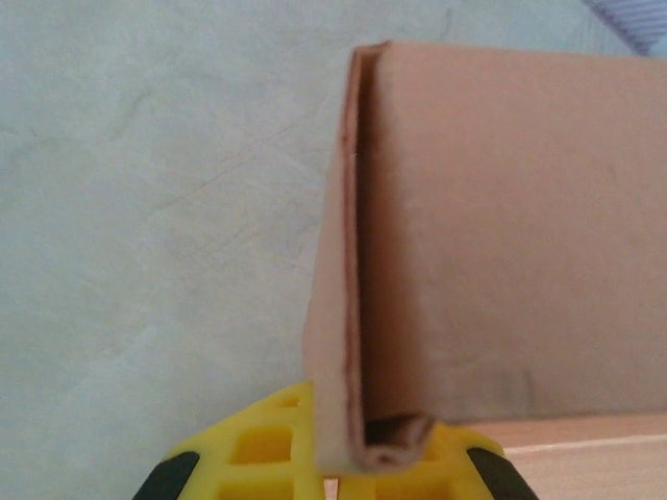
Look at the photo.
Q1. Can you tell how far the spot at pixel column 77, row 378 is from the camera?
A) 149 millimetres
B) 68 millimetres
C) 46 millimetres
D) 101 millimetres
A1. A)

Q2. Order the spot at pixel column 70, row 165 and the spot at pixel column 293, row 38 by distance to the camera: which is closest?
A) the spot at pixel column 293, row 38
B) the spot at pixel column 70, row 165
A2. B)

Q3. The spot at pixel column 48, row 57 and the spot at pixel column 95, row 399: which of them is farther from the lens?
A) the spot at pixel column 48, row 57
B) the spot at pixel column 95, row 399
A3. A)

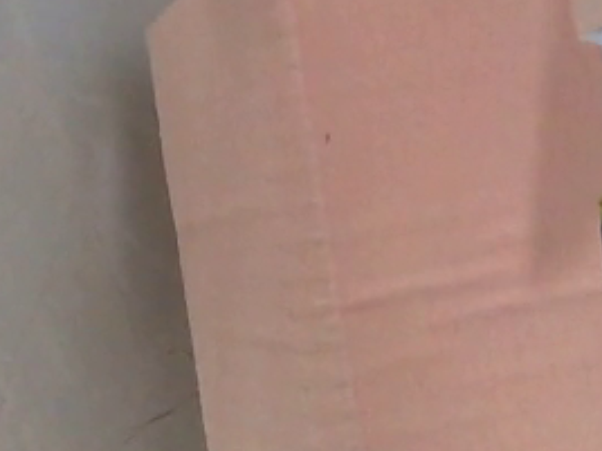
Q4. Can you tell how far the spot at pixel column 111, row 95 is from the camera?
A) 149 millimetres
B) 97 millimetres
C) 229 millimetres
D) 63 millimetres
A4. A)

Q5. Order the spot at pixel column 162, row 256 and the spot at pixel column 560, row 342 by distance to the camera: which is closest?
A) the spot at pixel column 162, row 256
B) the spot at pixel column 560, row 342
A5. B)

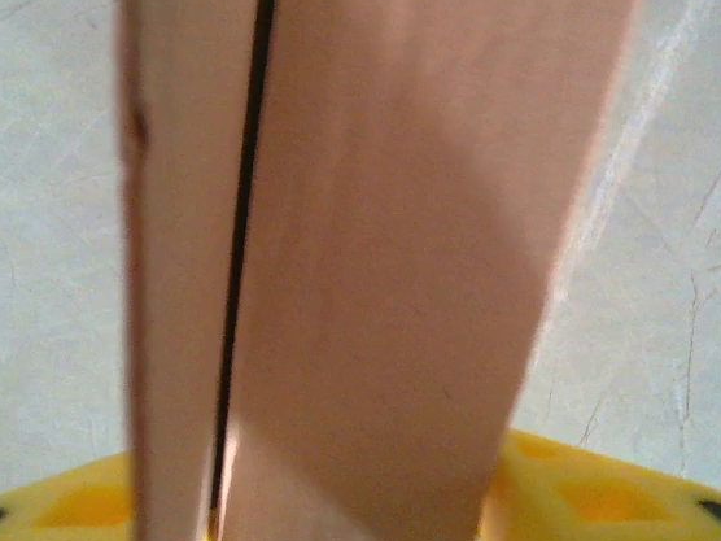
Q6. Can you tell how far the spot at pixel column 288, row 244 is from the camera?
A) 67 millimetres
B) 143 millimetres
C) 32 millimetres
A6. A)

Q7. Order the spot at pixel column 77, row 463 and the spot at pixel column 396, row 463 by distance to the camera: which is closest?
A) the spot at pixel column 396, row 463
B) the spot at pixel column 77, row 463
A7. A)

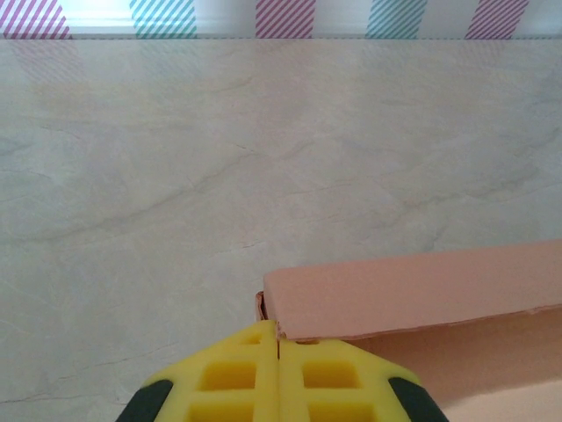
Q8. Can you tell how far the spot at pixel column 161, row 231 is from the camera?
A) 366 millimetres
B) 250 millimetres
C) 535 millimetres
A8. B)

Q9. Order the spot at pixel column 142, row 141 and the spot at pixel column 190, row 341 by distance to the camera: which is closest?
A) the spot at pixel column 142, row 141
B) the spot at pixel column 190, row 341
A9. B)

